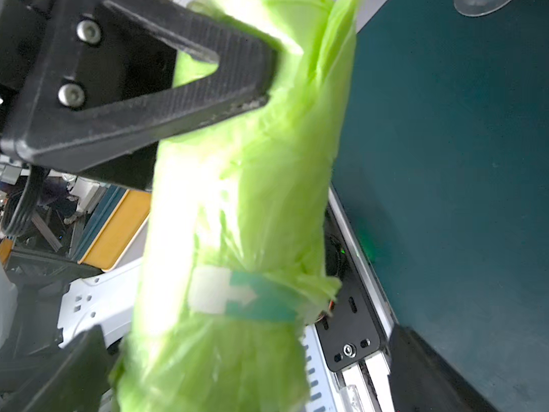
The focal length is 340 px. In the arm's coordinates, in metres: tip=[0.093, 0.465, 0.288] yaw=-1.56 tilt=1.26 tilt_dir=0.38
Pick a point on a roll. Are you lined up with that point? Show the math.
Roll: pixel (243, 203)
Going straight down, the gripper lands at: (525, 402)
Offset right in the picture ≈ 0.020 m (measured parallel to the ground, though from here the point appears left of the landing spot)
Offset up in the picture ≈ 0.029 m
Picture right, in the arm's axes = (cos(yaw), sin(yaw)) = (cos(-1.56), sin(-1.56)) = (0.011, -1.000)
Picture up, in the arm's axes = (-sin(yaw), cos(yaw)) = (1.000, 0.011)
Move = offset right * picture right + offset up * picture up = 0.020 * (0.011, -1.000) + 0.029 * (1.000, 0.011) = (0.029, -0.020) m
Target = tip + move = (0.093, 0.465) + (0.029, -0.020) = (0.122, 0.445) m
Distance to move = sqrt(0.029^2 + (-0.020)^2) = 0.035 m
Lined up (within 0.02 m)? 0.035 >= 0.02, so no
